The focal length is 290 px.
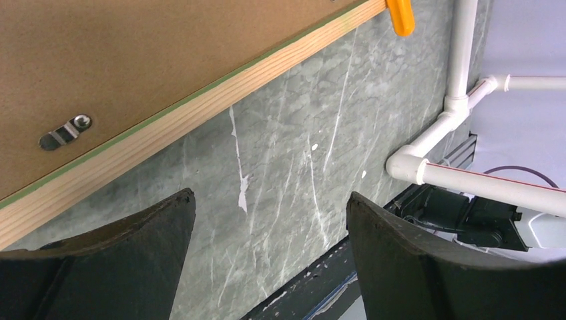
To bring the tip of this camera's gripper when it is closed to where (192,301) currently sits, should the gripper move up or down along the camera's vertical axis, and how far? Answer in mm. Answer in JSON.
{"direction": "down", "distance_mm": 89}

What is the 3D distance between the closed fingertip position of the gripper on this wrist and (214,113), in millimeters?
60

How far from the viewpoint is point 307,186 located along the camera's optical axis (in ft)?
0.916

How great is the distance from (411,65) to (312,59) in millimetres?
191

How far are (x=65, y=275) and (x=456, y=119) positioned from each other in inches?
20.40

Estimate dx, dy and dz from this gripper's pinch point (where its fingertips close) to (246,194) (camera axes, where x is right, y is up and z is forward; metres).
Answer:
(-0.022, -0.008, 0.079)

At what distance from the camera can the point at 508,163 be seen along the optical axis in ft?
2.131

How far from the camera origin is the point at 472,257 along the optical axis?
0.067 metres

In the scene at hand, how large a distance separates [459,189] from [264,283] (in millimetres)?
235

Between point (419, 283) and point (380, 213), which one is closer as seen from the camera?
point (419, 283)

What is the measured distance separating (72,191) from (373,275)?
0.135 meters

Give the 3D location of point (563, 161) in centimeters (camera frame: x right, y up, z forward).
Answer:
(57.0, 0.0, 57.7)

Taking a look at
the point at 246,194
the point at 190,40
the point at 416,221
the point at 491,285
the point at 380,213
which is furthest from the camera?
the point at 416,221

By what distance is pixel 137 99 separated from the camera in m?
0.147

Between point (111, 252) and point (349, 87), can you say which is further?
point (349, 87)

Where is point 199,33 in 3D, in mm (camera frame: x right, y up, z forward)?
(-46, 72, 160)

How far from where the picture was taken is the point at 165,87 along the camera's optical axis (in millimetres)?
155

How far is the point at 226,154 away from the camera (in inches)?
8.12

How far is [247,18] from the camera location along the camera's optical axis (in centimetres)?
17.8

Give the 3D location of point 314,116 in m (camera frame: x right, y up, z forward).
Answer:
(0.029, 0.041, 0.261)

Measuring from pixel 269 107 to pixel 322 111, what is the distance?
0.065 m

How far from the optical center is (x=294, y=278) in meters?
0.302

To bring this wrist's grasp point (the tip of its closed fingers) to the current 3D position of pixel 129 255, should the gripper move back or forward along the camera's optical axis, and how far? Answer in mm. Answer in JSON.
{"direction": "back", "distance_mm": 64}

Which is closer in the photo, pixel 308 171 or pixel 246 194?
pixel 246 194

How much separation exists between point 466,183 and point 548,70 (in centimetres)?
42.8

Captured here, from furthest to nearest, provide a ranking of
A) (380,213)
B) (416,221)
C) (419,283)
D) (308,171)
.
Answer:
1. (416,221)
2. (308,171)
3. (380,213)
4. (419,283)

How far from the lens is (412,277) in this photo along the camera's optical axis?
75mm
